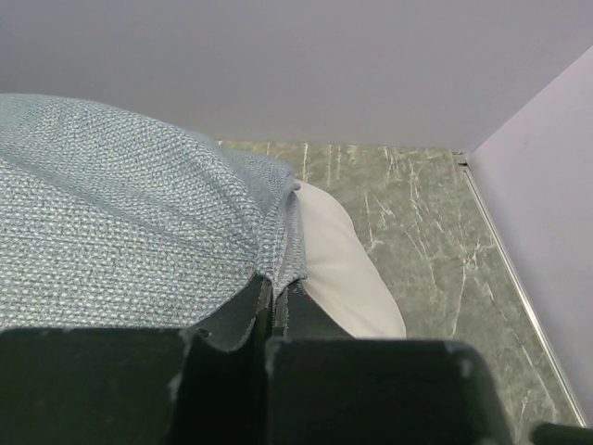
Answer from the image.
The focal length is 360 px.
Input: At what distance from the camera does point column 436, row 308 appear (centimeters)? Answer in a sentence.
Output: The z-distance from the camera to point column 436, row 308 is 55.9 centimeters.
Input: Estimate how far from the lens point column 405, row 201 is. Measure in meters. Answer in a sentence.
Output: The z-distance from the camera to point column 405, row 201 is 0.640 meters.
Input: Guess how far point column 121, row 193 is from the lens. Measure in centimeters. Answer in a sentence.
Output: In this image, the depth of point column 121, row 193 is roughly 17.5 centimeters.
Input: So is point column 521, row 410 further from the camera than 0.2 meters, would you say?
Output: yes
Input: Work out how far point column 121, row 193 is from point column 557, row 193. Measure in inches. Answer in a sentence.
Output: The segment joining point column 121, row 193 and point column 557, row 193 has a length of 27.3 inches.
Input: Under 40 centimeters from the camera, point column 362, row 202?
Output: no
